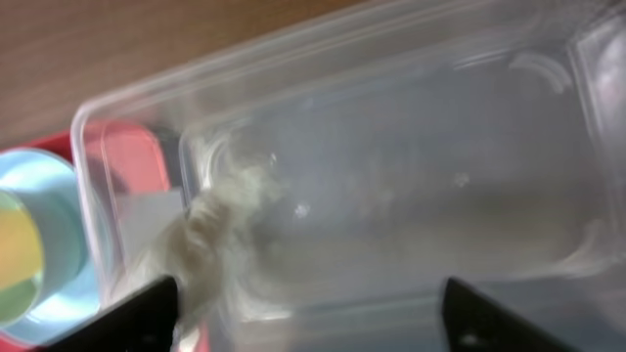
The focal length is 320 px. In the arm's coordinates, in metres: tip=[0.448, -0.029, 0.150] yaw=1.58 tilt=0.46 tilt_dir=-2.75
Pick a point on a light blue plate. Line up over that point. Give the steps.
Light blue plate: pixel (72, 304)
Spot straight below the gripper: (346, 218)
Gap right in the picture ≈ -0.255 m
Gap up in the picture ≈ -0.091 m
Picture right, in the arm's axes = (cos(yaw), sin(yaw)) = (cos(1.58), sin(1.58)) = (-0.009, 1.000)
Picture up, in the arm's axes = (-sin(yaw), cos(yaw)) = (-1.000, -0.009)
Move = gap right * picture right + gap up * picture up = -0.255 * (-0.009, 1.000) + (-0.091) * (-1.000, -0.009) = (0.093, -0.254) m
Target = tip + move = (0.448, -0.029) + (0.093, -0.254) = (0.541, -0.283) m
Distance to move = sqrt(0.093^2 + (-0.254)^2) = 0.270 m
Lined up before moving (within 0.02 m)? 0.270 >= 0.02, so no
